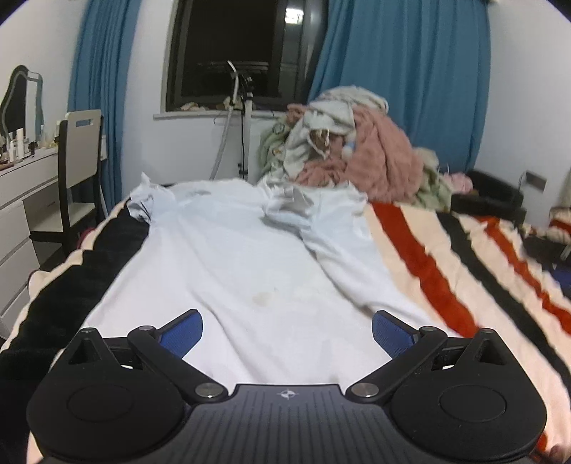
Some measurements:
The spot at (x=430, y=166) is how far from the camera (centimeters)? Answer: It's about 130.9 centimeters away.
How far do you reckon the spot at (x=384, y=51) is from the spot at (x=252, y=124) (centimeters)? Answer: Approximately 104.5 centimeters.
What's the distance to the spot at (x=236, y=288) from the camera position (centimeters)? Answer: Looks like 34.6 centimeters.
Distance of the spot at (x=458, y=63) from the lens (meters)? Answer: 1.321 meters.
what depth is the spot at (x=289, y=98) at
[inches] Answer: I'd say 63.6 inches.
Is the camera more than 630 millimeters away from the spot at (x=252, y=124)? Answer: yes
